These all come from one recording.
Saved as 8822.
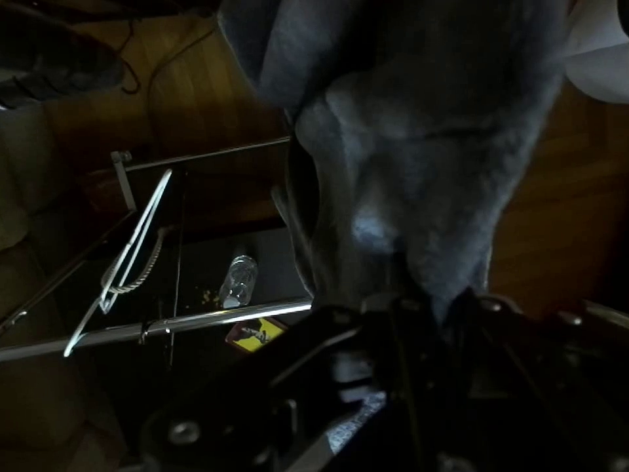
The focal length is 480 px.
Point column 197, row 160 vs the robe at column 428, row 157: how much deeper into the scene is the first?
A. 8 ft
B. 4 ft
B
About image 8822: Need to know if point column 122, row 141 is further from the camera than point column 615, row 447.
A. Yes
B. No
A
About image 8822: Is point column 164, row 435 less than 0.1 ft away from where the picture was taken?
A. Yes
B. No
B
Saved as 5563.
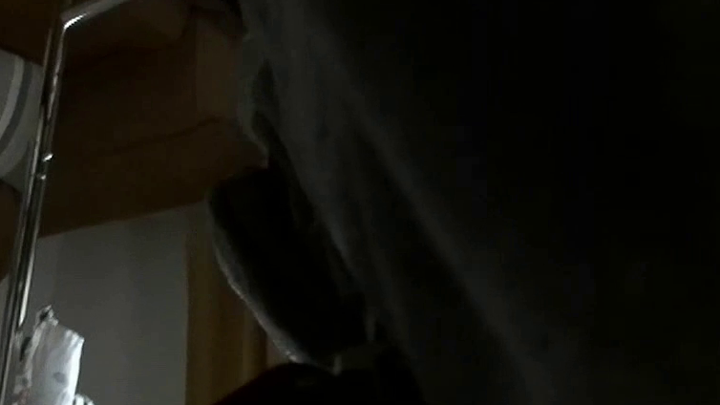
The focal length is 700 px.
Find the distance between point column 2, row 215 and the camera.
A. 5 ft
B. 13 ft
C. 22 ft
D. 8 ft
A
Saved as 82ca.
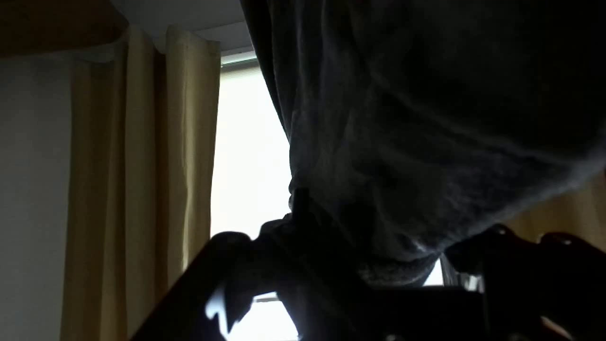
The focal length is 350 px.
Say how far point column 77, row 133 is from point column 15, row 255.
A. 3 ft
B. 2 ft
B
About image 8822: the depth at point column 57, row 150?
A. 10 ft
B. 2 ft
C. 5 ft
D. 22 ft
C
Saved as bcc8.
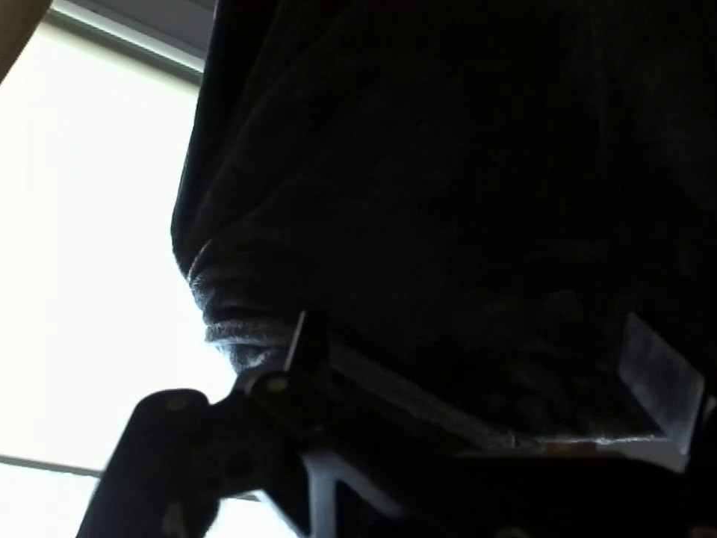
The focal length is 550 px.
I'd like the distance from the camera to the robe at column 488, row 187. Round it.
1 ft
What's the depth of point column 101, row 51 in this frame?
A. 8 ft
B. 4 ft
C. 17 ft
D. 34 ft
B
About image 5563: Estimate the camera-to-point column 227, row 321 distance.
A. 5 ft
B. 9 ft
A
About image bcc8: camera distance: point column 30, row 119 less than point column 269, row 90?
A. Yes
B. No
B
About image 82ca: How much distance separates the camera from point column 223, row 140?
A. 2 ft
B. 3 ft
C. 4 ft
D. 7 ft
C
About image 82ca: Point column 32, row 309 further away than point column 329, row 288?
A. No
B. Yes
B
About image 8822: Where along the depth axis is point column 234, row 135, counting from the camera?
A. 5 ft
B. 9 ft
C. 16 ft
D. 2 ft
A
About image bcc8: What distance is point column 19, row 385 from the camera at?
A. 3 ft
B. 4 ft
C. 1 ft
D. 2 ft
B
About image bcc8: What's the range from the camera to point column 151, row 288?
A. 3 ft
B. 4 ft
B
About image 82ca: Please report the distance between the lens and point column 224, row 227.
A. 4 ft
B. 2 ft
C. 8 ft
A
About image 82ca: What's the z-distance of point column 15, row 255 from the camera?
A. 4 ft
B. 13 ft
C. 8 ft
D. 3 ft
A
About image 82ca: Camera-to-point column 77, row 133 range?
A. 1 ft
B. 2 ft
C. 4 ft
C
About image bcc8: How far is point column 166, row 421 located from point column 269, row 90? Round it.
1 ft
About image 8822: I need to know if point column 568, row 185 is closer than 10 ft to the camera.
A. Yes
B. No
A
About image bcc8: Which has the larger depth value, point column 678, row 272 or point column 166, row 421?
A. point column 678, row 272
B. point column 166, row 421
A
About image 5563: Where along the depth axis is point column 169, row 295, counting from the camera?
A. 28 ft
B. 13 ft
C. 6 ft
C
